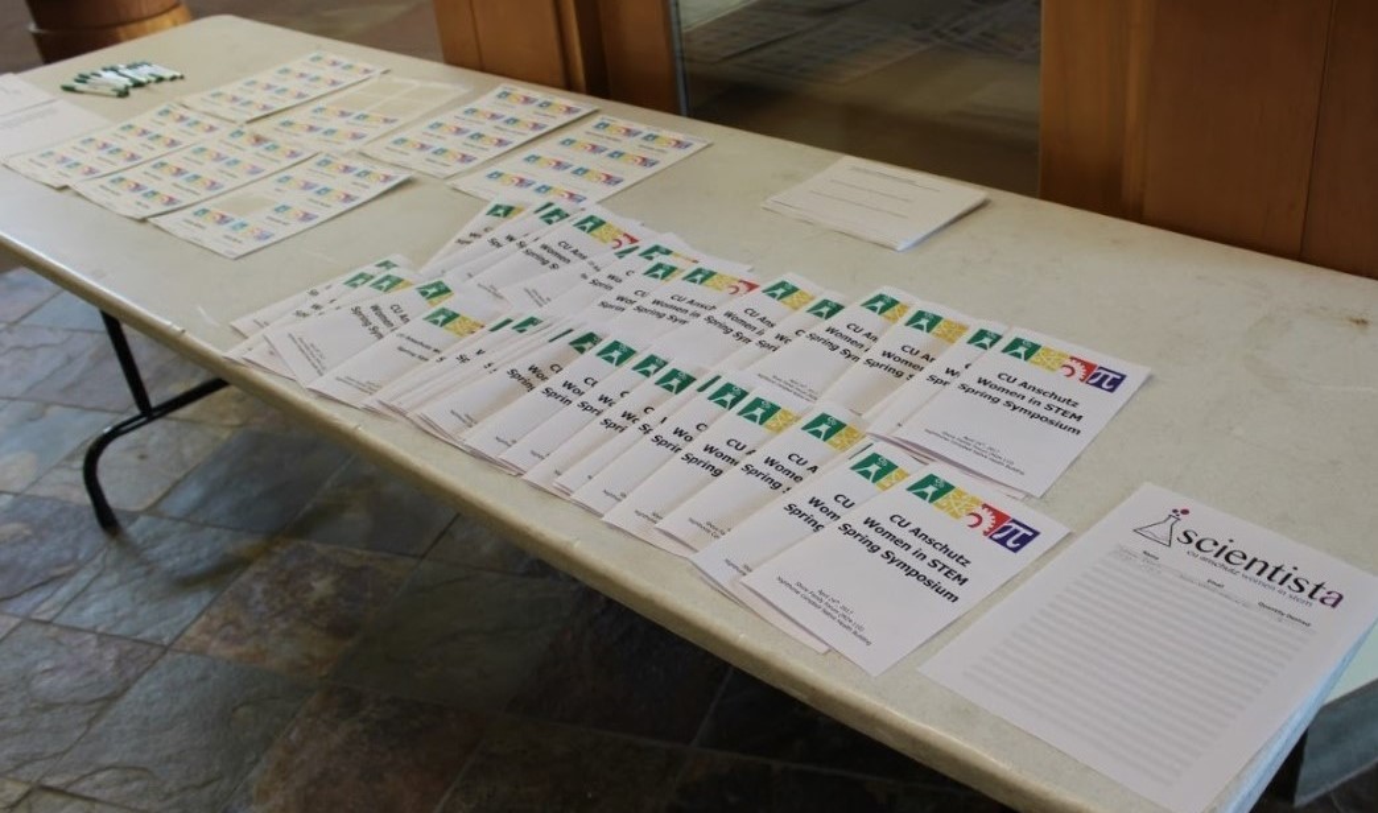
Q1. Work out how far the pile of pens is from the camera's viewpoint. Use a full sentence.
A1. Looking through the camera, the pile of pens is about 2.7 m away.

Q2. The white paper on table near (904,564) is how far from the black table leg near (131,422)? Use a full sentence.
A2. Between the black table leg near (131,422) and the white paper on table near (904,564), the distance is 1.5 m.

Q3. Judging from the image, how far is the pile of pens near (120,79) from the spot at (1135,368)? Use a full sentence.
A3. The segment joining the pile of pens near (120,79) and the spot at (1135,368) has a length of 1.6 m.

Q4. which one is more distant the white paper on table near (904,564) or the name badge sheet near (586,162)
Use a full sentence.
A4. Looking at the white paper on table near (904,564) and the name badge sheet near (586,162), the one further back is the name badge sheet.

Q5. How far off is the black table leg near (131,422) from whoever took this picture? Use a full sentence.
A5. By my estimate, the black table leg near (131,422) is 2.8 m from the camera.

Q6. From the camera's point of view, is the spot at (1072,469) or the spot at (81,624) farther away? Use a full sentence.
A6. Of the spot at (81,624) and the spot at (1072,469), the one sitting further away is the spot at (81,624).

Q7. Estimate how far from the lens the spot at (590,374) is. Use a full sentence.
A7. The spot at (590,374) has a depth from the camera of 1.8 m.

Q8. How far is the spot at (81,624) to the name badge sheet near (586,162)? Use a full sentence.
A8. As the crow flies, the spot at (81,624) to the name badge sheet near (586,162) is 1.0 m.

